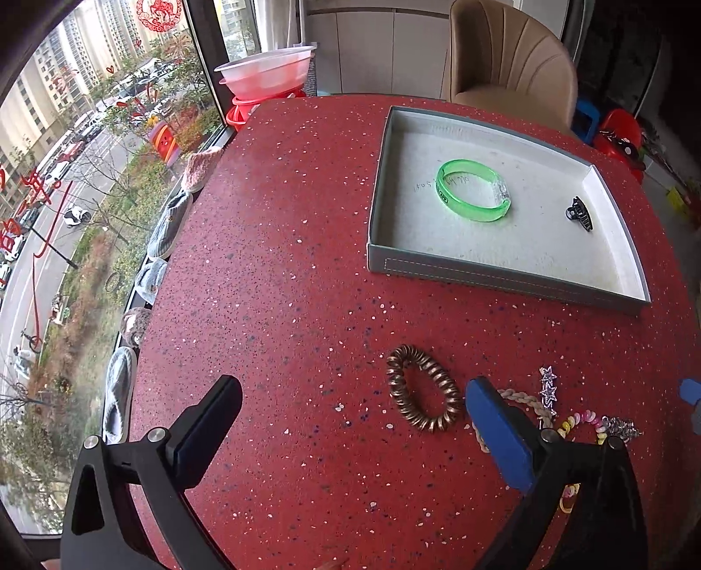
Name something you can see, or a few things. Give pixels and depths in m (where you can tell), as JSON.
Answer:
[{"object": "beige chair", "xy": [508, 57]}, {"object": "red speckled counter", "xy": [285, 262], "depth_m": 0.210}, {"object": "brown spiral hair tie", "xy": [423, 387]}]

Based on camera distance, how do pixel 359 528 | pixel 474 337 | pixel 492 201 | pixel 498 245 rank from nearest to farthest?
pixel 359 528
pixel 474 337
pixel 498 245
pixel 492 201

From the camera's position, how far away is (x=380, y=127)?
0.958ft

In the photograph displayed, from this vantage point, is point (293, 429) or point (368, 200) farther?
point (368, 200)

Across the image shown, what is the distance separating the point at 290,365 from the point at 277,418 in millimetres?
37

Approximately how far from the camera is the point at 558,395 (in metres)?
0.155

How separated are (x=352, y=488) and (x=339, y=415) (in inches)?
1.98

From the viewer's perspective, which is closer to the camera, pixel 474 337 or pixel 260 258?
pixel 474 337

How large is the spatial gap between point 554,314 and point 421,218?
144mm

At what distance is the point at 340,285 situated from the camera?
200 millimetres

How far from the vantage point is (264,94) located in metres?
0.730

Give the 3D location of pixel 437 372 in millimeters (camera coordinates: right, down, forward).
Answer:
(52, 45, 159)

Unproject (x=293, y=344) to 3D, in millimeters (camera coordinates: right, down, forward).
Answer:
(-42, 31, 182)

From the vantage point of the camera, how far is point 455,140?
27.2cm

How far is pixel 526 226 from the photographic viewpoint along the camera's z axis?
0.705 feet

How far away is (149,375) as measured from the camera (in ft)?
0.558

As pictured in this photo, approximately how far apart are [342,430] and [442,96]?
5.714ft

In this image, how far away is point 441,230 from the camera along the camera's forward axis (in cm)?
21.3
